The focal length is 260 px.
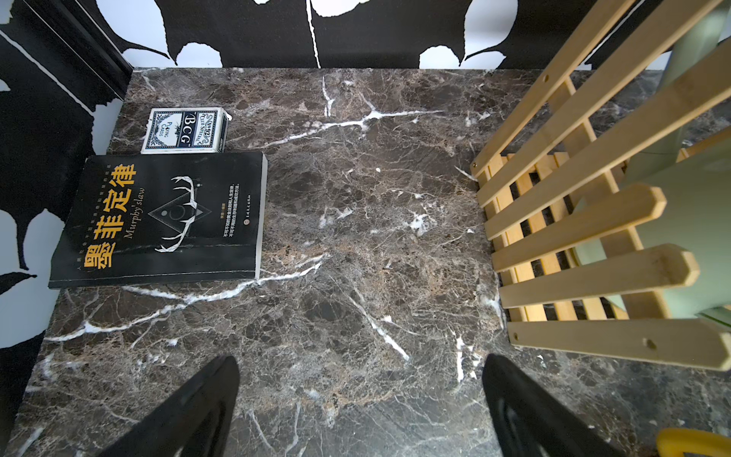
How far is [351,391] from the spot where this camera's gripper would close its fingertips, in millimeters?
189

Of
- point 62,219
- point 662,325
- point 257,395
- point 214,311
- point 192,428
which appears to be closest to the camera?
point 192,428

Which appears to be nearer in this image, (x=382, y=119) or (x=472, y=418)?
(x=472, y=418)

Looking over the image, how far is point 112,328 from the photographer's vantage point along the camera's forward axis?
26.2 centimetres

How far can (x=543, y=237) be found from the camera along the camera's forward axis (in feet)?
0.73

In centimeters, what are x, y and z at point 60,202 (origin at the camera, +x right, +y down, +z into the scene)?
(-36.4, -2.2, 31.1)

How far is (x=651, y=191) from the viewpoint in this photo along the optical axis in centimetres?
14.3

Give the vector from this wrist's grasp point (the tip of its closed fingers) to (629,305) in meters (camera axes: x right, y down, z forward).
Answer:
(0.170, -0.001, 0.065)

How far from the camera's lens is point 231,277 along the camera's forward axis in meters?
0.27

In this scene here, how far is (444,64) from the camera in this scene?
0.41 metres

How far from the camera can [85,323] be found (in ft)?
0.86

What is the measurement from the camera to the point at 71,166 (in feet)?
1.07

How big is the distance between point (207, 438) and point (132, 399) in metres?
0.25

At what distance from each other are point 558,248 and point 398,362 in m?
0.18

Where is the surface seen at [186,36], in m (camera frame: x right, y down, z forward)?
(-0.237, -0.238, 0.351)

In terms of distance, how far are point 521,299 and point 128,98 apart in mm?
552

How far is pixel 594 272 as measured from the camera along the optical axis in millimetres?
178

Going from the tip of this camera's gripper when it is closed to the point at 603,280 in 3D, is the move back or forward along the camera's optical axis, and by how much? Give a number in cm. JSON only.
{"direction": "forward", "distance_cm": 7.6}

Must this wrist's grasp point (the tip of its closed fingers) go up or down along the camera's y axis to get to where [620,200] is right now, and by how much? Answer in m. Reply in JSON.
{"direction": "up", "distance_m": 0.062}

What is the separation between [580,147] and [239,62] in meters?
0.44

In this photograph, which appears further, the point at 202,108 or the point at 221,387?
the point at 202,108

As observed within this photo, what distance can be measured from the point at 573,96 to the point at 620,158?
2.31 inches

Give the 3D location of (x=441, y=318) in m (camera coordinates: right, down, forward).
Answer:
(0.090, 0.099, 0.279)

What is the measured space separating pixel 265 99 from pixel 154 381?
1.114ft

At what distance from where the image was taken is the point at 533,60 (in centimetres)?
41.7

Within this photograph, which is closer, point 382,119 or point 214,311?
point 214,311

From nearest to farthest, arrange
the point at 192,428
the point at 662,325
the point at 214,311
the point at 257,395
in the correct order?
1. the point at 192,428
2. the point at 662,325
3. the point at 257,395
4. the point at 214,311
